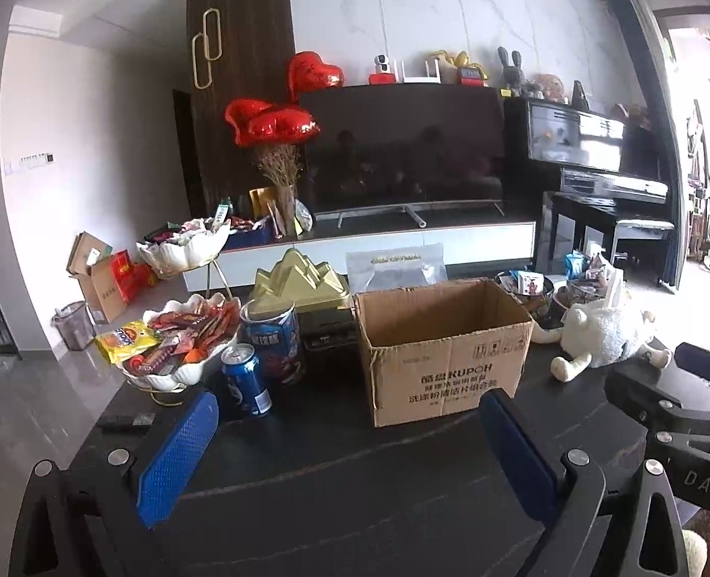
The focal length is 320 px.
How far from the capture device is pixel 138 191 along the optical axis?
7.969ft

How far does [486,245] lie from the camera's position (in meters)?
1.565

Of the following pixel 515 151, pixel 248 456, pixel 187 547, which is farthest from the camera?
pixel 515 151

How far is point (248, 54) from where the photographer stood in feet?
4.541

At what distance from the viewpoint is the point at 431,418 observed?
1.440 feet

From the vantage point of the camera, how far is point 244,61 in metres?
1.401

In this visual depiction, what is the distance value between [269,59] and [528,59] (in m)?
1.652

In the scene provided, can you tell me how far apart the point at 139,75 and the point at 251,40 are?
1969 mm

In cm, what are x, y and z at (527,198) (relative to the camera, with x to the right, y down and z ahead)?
(101.1, -53.4, 160.8)

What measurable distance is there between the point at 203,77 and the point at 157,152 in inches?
73.96

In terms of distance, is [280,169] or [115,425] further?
[280,169]

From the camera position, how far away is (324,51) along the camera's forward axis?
4.782 feet

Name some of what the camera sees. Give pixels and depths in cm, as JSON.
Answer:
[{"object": "white scalloped snack dish", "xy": [172, 358], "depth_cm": 45.4}]

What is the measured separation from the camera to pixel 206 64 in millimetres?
1349

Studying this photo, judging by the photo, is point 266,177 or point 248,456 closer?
point 248,456

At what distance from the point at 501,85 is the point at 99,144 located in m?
3.067

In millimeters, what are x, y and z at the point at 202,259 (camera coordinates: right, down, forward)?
(-280, -56, 535)

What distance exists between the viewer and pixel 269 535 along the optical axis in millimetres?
279
